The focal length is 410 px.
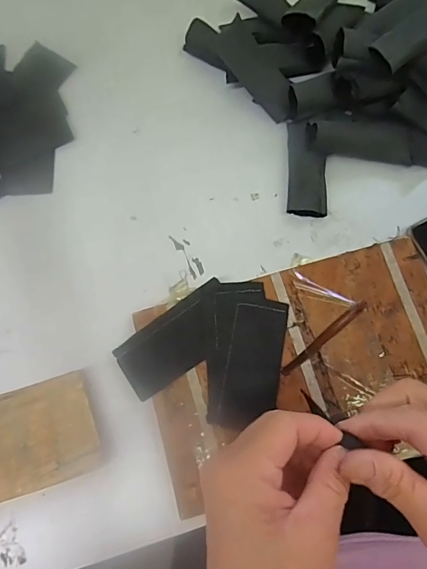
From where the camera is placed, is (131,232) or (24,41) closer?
(131,232)

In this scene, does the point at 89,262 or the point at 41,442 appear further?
the point at 89,262

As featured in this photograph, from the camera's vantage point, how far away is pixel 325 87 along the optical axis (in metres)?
0.404

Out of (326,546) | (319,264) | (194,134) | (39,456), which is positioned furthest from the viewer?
(194,134)

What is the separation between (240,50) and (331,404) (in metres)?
0.356

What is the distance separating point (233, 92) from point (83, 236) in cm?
22.7

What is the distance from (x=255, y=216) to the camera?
418mm

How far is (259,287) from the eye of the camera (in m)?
0.382

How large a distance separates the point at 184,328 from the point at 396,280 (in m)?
0.201

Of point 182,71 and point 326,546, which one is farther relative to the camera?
point 182,71

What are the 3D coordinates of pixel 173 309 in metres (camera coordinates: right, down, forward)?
(-0.037, 0.023, 0.379)

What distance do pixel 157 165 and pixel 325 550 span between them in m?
0.368

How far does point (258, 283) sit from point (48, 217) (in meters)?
0.226

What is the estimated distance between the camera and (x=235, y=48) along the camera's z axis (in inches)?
16.46

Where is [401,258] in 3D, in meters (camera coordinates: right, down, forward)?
(0.178, -0.024, 0.389)

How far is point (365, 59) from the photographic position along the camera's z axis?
37.8cm

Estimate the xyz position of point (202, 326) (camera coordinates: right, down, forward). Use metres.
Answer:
(-0.010, 0.038, 0.372)

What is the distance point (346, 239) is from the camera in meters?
0.408

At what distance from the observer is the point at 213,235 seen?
0.414 meters

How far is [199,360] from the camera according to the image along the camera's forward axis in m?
0.366

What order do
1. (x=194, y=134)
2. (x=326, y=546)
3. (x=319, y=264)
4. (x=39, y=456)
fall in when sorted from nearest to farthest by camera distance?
1. (x=326, y=546)
2. (x=39, y=456)
3. (x=319, y=264)
4. (x=194, y=134)

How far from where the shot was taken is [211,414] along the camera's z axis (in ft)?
1.156

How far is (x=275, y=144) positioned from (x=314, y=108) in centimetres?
5.1
